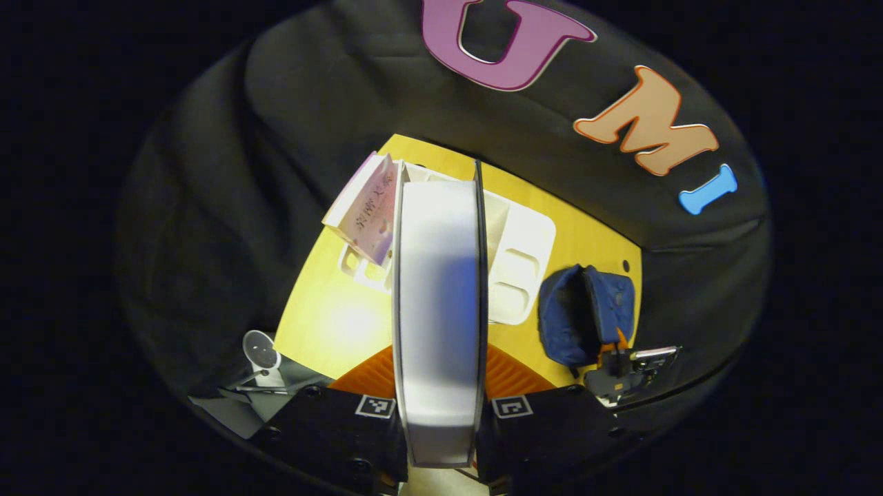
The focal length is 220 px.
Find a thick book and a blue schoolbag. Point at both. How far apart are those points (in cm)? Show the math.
Thick book: at (439, 296), depth ≈ 9.7 cm
Blue schoolbag: at (583, 313), depth ≈ 50.5 cm
Offset in the image plane ≈ 43.3 cm
Depth offset = 50.5 − 9.7 = 40.8 cm
Total distance = √(offset in the image plane² + depth offset²) = √(43.3² + 40.8²) = 59.5 cm
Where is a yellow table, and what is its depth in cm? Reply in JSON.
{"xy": [331, 324], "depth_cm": 41.3}
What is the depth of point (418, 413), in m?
0.08
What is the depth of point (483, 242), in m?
0.10
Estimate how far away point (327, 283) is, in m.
0.44
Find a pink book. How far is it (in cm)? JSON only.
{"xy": [369, 207], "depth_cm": 31.0}
